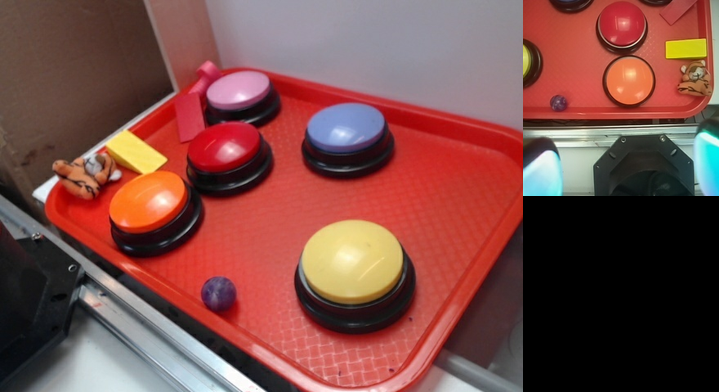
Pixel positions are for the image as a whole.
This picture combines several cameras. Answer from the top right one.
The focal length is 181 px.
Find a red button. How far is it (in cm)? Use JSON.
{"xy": [622, 24], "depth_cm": 28.6}
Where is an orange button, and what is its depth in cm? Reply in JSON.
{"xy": [628, 80], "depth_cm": 28.3}
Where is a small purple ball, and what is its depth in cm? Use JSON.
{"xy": [558, 102], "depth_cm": 28.8}
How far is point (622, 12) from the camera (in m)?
0.286
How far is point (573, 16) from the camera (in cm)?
31.8
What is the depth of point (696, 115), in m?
0.329
